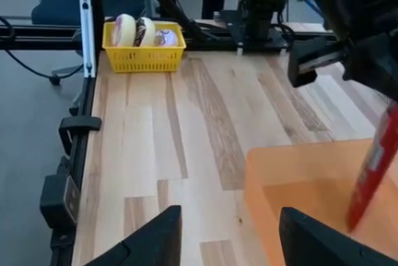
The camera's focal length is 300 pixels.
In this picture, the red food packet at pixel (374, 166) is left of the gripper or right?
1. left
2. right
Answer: 2
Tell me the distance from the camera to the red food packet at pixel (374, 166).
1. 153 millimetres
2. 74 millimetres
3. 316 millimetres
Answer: 3
